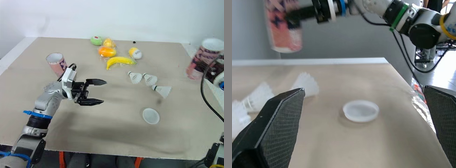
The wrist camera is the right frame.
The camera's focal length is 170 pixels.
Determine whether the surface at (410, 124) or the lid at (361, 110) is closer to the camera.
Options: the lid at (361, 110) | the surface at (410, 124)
the surface at (410, 124)
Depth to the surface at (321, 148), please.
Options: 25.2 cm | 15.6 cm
25.2 cm
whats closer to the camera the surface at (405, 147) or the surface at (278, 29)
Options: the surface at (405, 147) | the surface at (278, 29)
the surface at (405, 147)
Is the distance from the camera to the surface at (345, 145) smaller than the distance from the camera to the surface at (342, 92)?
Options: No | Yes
Yes
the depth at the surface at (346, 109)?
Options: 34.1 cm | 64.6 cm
34.1 cm
